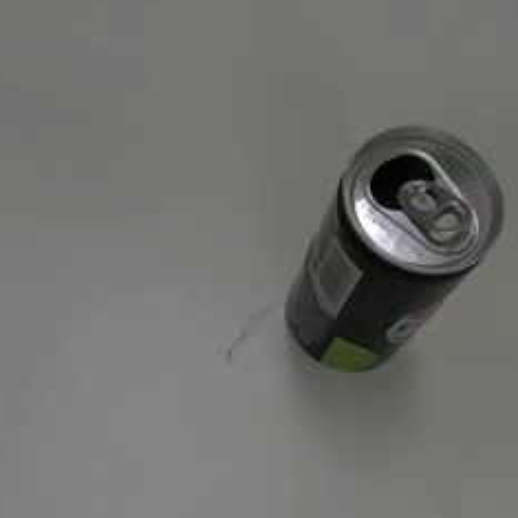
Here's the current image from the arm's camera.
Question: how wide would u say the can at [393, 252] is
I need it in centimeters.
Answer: 5.0

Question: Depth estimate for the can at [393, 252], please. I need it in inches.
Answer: 10.4

